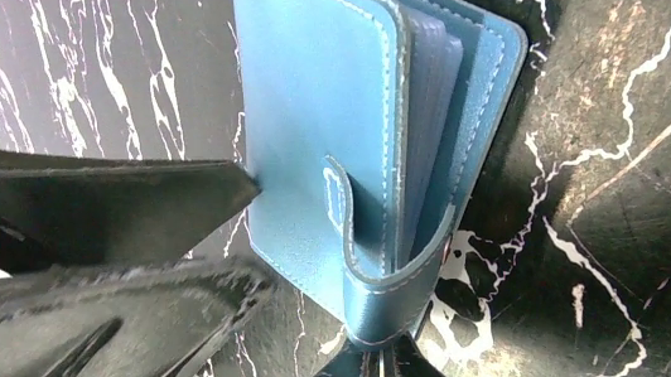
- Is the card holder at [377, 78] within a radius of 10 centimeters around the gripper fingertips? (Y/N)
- Y
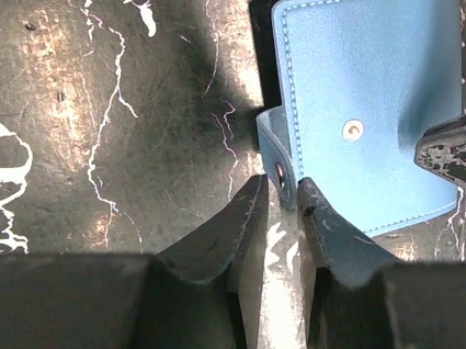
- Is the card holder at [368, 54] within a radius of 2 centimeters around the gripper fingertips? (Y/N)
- N
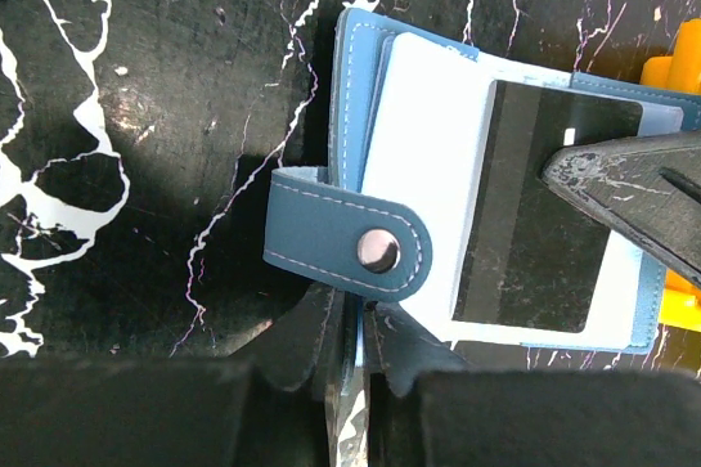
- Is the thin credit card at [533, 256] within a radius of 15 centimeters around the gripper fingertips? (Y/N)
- Y
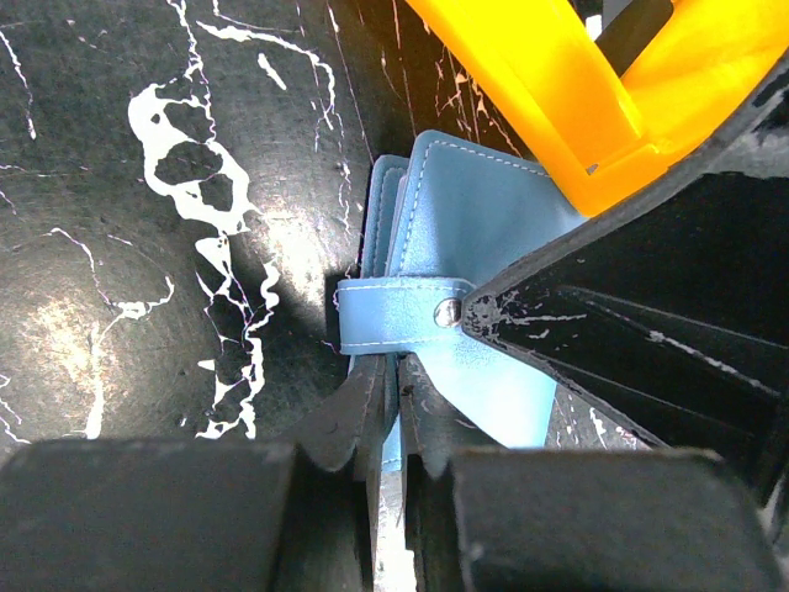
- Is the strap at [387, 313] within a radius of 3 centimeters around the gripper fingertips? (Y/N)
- Y
